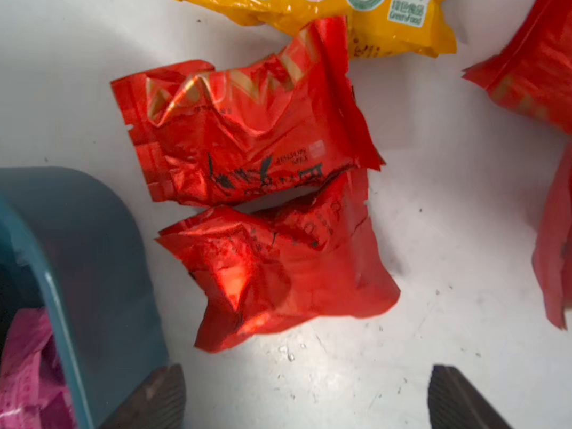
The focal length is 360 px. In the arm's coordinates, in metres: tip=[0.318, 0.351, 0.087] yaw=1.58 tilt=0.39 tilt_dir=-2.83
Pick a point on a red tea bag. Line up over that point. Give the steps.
Red tea bag: at (285, 265)
Going straight down, the gripper lands at: (330, 292)
Error right in the picture ≈ -0.013 m
Error up in the picture ≈ 0.022 m
Picture right, in the arm's axes = (cos(yaw), sin(yaw)) = (cos(1.58), sin(1.58)) = (-0.009, 1.000)
Picture up, in the arm's axes = (-sin(yaw), cos(yaw)) = (-1.000, -0.009)
Move = error right × picture right + error up × picture up = -0.013 × (-0.009, 1.000) + 0.022 × (-1.000, -0.009) = (-0.022, -0.013) m
Target = tip + move = (0.318, 0.351) + (-0.022, -0.013) = (0.296, 0.338) m
Length of the move = √((-0.022)² + (-0.013)²) = 0.026 m
Already lined up (within 0.02 m)? 0.026 ≥ 0.02, so no
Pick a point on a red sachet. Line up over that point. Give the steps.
Red sachet: at (239, 134)
Going straight down, the gripper lands at: (330, 292)
Error right in the picture ≈ -0.027 m
Error up in the picture ≈ 0.063 m
Picture right, in the arm's axes = (cos(yaw), sin(yaw)) = (cos(1.58), sin(1.58)) = (-0.009, 1.000)
Picture up, in the arm's axes = (-sin(yaw), cos(yaw)) = (-1.000, -0.009)
Move = error right × picture right + error up × picture up = -0.027 × (-0.009, 1.000) + 0.063 × (-1.000, -0.009) = (-0.063, -0.028) m
Target = tip + move = (0.318, 0.351) + (-0.063, -0.028) = (0.255, 0.323) m
Length of the move = √((-0.063)² + (-0.028)²) = 0.069 m
Already lined up (within 0.02 m)? 0.069 ≥ 0.02, so no
